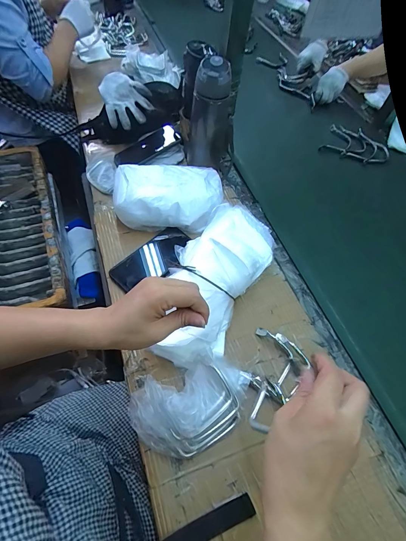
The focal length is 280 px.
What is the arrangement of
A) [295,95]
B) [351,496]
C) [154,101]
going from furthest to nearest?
[295,95] → [154,101] → [351,496]

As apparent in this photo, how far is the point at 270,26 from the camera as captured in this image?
1253 mm

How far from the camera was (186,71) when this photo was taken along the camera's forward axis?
0.578 meters

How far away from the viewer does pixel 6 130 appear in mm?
860

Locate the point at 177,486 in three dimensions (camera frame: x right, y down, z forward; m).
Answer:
(-0.033, 0.279, 0.366)

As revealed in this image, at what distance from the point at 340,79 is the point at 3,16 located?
2.906 ft

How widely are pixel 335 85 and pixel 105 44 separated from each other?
0.785 meters

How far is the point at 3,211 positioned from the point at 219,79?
2.021 ft

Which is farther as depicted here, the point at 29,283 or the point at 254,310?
the point at 29,283

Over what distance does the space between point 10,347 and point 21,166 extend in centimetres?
72.2

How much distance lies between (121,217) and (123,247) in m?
0.057

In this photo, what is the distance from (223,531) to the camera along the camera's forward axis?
1.134ft

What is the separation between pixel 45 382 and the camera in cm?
95.9

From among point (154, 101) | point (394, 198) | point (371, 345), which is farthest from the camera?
point (154, 101)

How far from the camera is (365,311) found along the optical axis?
0.647 metres

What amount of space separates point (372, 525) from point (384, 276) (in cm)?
46.0

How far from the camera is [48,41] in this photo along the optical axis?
32.38 inches

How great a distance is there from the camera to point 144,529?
37.8 cm

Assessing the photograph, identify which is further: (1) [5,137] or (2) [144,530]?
(1) [5,137]

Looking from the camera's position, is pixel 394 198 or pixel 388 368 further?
pixel 394 198

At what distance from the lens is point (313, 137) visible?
812 mm

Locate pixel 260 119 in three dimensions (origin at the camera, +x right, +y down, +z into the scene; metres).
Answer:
(0.170, -0.446, 0.837)

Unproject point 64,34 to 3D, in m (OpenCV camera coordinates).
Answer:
(-0.387, -0.663, 0.797)
